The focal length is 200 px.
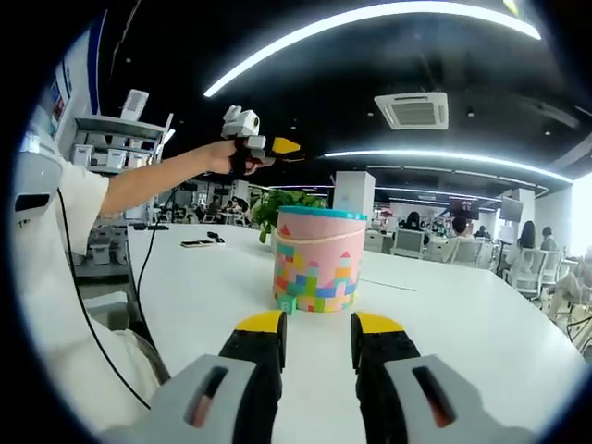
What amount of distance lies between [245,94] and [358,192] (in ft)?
12.247

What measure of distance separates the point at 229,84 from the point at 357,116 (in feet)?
6.880

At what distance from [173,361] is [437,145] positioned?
14.167 feet

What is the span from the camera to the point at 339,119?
3019 mm

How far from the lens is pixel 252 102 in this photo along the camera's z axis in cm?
265.3

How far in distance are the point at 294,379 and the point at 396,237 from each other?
2734mm

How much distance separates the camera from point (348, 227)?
0.360 m

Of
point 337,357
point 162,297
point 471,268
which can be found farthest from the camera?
point 471,268

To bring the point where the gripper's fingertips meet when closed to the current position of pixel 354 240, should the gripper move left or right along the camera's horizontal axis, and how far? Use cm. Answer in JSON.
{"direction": "right", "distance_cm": 7.5}

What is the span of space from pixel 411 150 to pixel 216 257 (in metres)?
4.053

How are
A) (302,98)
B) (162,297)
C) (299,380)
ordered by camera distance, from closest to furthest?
(299,380)
(162,297)
(302,98)

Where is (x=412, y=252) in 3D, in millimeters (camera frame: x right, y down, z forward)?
(1442, 393, 2476)

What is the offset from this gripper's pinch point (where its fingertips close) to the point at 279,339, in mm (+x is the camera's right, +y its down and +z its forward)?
(-26, -2, -49)

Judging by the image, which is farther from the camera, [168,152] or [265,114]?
[168,152]

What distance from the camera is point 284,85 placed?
7.293 ft

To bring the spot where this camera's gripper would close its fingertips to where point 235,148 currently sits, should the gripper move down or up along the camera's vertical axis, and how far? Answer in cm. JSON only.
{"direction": "up", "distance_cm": 21.1}

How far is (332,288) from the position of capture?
0.362 meters

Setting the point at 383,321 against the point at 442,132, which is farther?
the point at 442,132

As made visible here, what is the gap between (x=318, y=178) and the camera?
5447 mm

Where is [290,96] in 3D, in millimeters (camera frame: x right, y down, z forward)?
(-300, -1976, 2499)

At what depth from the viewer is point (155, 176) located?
0.283 m

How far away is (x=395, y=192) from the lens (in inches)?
213.81

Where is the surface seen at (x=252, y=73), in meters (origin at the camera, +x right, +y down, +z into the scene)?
(-0.790, -2.054, 1.941)

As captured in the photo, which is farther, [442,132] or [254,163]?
[442,132]

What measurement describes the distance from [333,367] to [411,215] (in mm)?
2857

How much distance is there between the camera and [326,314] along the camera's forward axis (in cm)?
35.3

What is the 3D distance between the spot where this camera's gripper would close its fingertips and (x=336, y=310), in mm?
275
